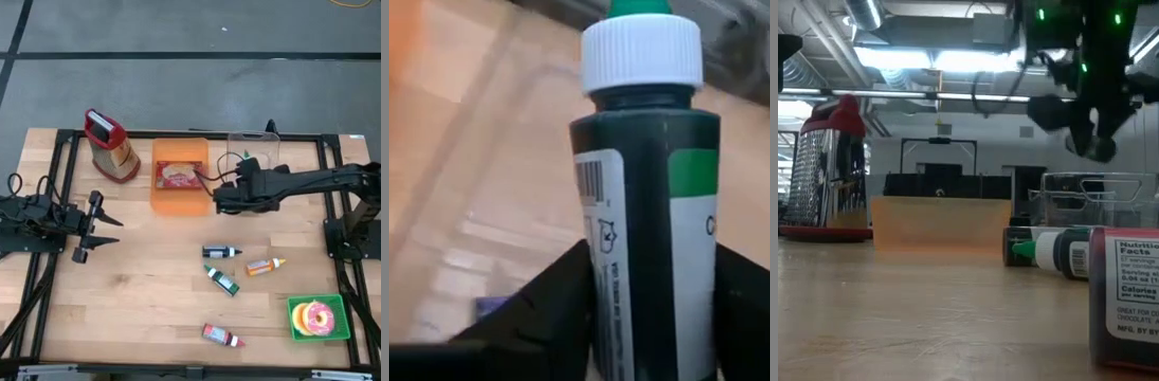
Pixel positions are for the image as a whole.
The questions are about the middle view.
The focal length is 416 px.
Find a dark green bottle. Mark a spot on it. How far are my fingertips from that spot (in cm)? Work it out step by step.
Where the fingertips would meet: at (652, 257), depth ≈ 10.9 cm
Dark green bottle: at (646, 189), depth ≈ 7.6 cm
Ahead = object depth - fingertip depth = 7.6 - 10.9 = -3.3 cm
Right of the fingertips ≈ -0.4 cm
Down from the fingertips ≈ -1.8 cm
Total distance = √(ahead² + right² + down²) = √((-3.3)² + (-0.4)² + (-1.8)²) = 3.8 cm
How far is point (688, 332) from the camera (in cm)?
7.9
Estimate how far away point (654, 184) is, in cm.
7.6
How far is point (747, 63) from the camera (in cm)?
34.9
